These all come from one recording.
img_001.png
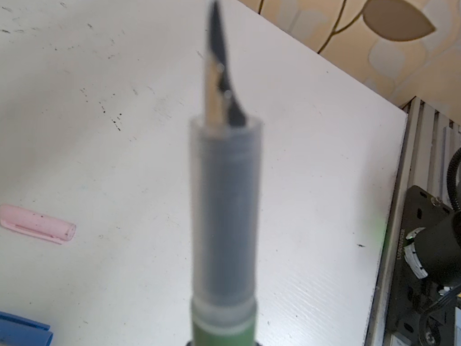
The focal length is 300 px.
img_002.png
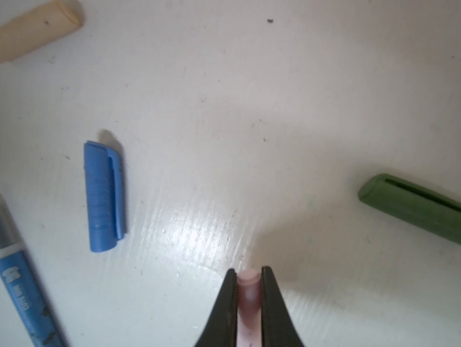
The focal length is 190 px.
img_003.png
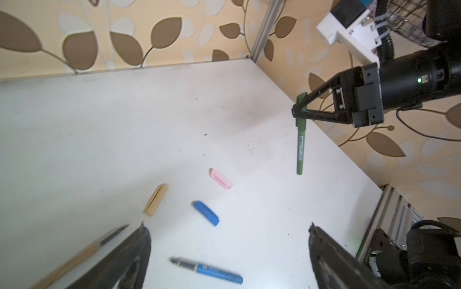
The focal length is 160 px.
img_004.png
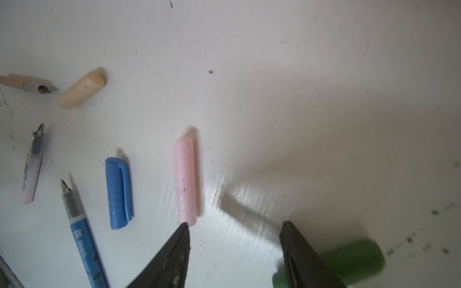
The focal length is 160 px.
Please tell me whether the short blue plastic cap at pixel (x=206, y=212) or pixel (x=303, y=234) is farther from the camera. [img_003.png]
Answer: The more distant is pixel (x=303, y=234).
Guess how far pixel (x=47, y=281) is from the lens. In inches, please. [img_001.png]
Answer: Maybe 9 inches.
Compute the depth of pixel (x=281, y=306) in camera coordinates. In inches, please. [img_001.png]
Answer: 11 inches, roughly.
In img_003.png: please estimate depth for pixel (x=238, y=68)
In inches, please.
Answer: The camera is 27 inches from pixel (x=238, y=68).
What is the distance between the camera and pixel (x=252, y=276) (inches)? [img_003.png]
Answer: Depth: 11 inches.
